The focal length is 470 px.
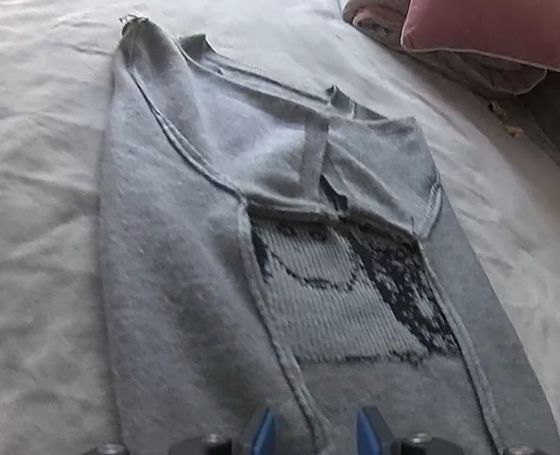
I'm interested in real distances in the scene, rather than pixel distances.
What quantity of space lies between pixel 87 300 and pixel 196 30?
1.249 ft

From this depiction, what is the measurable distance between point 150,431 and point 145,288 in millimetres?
68

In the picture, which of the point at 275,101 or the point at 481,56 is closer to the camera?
the point at 275,101

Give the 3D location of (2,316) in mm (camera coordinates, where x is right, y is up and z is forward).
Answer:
(-112, -31, 164)

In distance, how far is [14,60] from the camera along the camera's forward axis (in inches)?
11.60

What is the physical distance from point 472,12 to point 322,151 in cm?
54.2

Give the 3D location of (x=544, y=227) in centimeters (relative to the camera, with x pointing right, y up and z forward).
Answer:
(34.8, 1.0, 56.0)

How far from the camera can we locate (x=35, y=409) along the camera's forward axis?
0.144m

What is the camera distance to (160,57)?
350 mm

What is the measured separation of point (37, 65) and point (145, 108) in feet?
0.313

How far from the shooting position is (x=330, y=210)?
315 mm

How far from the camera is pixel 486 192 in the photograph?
53.1 centimetres

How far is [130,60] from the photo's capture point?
0.345 metres

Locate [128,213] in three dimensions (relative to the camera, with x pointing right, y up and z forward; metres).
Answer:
(-0.077, 0.009, 0.234)

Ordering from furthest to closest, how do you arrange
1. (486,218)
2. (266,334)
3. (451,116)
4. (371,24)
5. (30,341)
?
(371,24), (451,116), (486,218), (266,334), (30,341)

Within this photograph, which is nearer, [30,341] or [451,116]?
[30,341]

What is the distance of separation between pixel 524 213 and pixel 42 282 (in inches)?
21.95

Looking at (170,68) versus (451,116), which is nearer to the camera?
(170,68)

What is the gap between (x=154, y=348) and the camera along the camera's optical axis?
0.185 meters

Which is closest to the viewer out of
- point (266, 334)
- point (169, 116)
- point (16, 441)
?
point (16, 441)

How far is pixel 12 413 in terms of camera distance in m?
0.139

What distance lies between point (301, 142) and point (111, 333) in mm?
236

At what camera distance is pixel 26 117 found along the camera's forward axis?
0.257m
